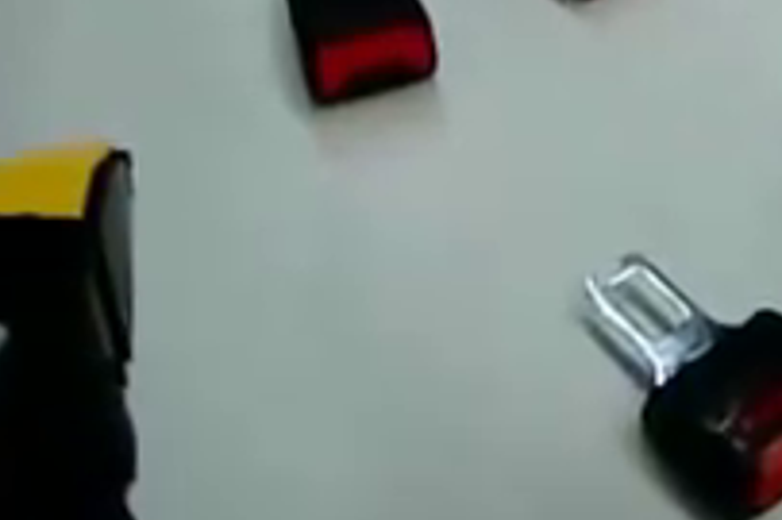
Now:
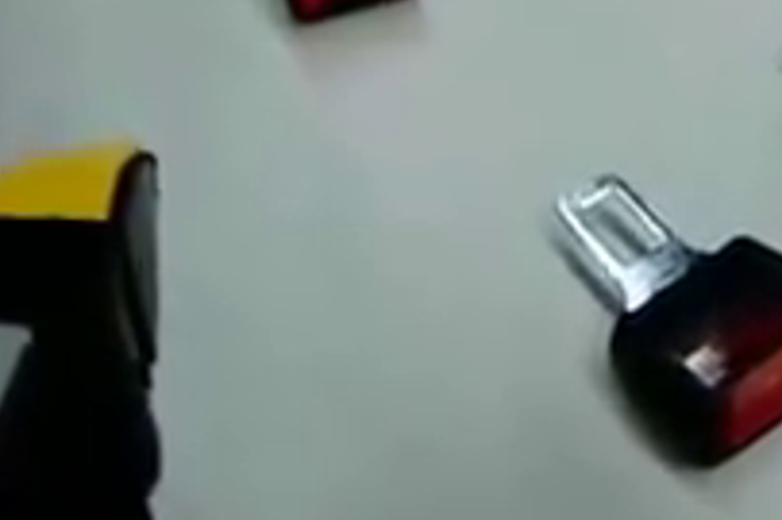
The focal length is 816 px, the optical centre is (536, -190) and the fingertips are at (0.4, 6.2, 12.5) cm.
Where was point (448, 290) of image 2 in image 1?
[480, 367]
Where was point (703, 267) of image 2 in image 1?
[728, 340]
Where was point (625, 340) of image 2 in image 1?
[656, 411]
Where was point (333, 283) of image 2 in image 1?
[364, 360]
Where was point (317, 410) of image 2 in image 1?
[354, 479]
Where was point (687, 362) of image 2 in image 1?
[718, 429]
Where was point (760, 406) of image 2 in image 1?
out of view
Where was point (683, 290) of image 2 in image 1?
[710, 362]
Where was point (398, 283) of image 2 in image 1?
[430, 360]
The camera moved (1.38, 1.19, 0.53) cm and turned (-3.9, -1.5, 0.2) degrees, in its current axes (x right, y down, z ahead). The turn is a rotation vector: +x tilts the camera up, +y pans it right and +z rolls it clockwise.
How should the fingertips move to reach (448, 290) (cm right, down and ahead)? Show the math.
In image 1: (480, 367)
Lens distortion: large, but it has little effect on this depth
Without the rotation = (480, 367) rotated by (3.9, 1.5, -0.2) degrees = (505, 289)
Parallax in x = 505 − 448 = 57 px
Pixels from centre = 505 − 536 = -31 px
Depth = (focal length × move right − pixels from centre × move ahead) / parallax = (816 × 1.38 − (-31) × 0.53) / 57 = (1126.08 − (-16.43)) / 57 = 1142.51 / 57 = 20.0 cm
Right of the camera ≈ -2.5 cm
Down from the camera ≈ 13.6 cm
Offset = (right, down, depth) − fingertips = (-2.5, 13.6, 20.0) − (0.4, 6.2, 12.5) = (-2.9, 7.4, 7.5) cm
Between the fingers? no
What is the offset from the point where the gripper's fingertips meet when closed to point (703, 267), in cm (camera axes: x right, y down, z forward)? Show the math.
In image 1: (728, 340)
Lens distortion: too large to triangulate
Depth by eye ≈ 17.8 cm
Right of the camera ≈ 4.2 cm
Down from the camera ≈ 11.4 cm
Offset = (right, down, depth) − fingertips = (4.2, 11.4, 17.8) − (0.4, 6.2, 12.5) = (3.8, 5.2, 5.3) cm
Between the fingers? no
